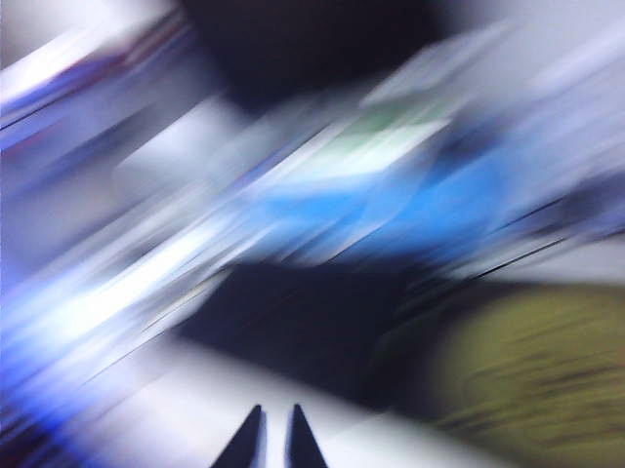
Along the camera's viewing axis, the spot at (608,351) is 36 cm out.
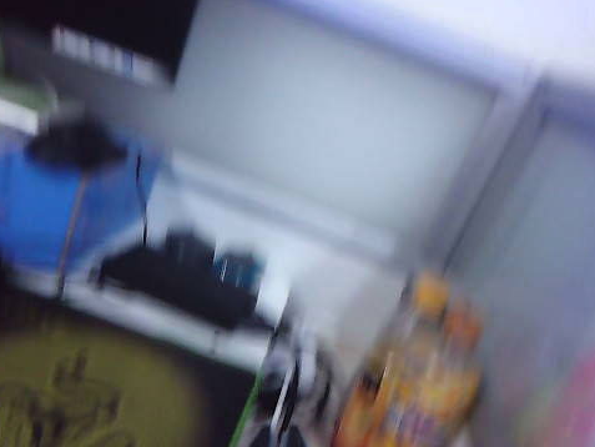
Along the camera's viewing axis, the spot at (70,427) is 43 cm out.
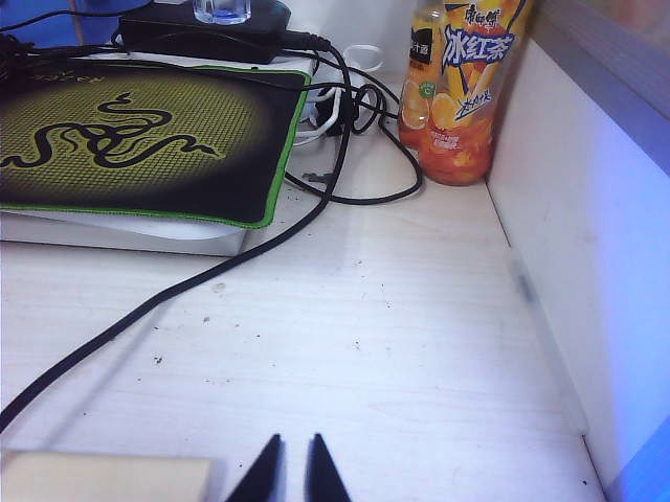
Along the camera's viewing axis, the spot at (576,54) is 29 cm out.
